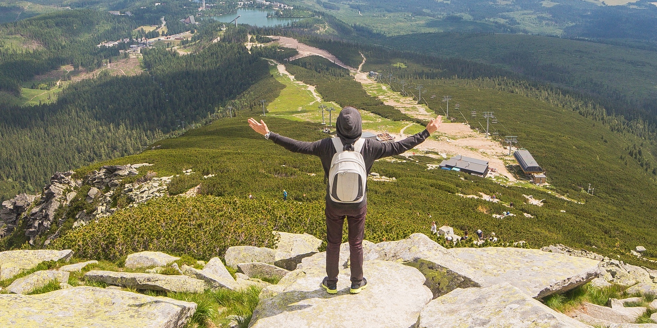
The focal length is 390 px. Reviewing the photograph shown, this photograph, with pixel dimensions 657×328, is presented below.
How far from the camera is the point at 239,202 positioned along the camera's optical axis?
2300 centimetres

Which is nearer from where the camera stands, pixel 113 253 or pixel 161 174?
pixel 113 253

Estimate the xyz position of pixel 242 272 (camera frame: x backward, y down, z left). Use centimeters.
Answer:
(-1226, 338, 267)

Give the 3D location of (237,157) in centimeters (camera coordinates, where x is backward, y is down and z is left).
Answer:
(-4769, -76, 1101)

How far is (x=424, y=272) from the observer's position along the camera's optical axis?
893 cm

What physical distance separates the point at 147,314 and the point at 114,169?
34.0 m

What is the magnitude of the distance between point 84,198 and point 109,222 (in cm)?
1781

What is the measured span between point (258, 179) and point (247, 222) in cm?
1782

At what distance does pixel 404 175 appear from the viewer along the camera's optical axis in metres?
52.5

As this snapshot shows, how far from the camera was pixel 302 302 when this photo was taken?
7684mm

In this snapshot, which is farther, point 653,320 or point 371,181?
point 371,181

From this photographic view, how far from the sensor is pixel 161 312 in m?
6.69

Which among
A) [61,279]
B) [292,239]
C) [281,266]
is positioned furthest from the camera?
[292,239]

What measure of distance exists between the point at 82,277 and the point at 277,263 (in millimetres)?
5431

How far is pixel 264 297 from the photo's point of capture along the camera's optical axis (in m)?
8.45

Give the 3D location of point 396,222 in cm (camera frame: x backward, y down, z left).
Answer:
(-2206, 326, -382)

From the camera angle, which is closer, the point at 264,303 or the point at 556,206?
the point at 264,303

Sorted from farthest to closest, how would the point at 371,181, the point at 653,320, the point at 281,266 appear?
1. the point at 371,181
2. the point at 281,266
3. the point at 653,320

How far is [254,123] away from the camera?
27.9 ft

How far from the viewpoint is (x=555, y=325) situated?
5367mm

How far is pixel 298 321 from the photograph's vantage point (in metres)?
7.04

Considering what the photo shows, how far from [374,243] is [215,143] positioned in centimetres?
6591

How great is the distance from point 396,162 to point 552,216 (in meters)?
28.9
